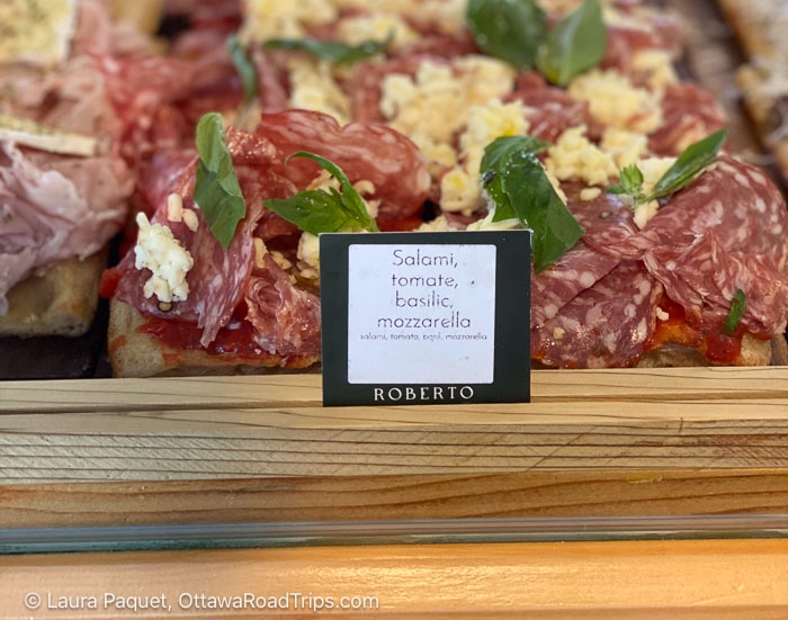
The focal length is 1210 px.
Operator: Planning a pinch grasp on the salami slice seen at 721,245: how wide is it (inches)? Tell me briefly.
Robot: Close to 2.9 inches.
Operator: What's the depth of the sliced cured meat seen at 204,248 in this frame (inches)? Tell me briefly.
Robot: 19.7 inches from the camera.
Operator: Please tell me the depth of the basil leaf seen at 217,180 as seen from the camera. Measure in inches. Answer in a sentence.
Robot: Its depth is about 19.4 inches.
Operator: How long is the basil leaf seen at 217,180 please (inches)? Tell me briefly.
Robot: 2.2 inches end to end.
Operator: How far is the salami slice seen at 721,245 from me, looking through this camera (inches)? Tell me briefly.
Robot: About 19.9 inches.
